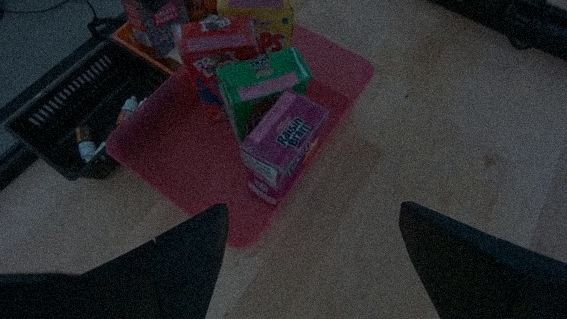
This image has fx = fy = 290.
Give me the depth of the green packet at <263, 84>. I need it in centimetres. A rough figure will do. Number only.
25

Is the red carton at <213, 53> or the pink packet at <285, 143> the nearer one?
pink packet

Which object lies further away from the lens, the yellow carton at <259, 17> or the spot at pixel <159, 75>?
spot at pixel <159, 75>

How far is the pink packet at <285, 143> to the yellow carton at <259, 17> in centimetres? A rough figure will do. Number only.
15

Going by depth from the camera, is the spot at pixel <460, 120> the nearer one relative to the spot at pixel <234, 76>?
no

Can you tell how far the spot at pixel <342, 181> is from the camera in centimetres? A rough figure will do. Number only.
34

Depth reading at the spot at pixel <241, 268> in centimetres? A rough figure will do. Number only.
31

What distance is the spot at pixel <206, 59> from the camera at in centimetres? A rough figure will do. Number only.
27

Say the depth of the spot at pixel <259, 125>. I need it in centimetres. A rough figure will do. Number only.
23

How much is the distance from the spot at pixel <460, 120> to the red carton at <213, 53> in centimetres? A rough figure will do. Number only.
32

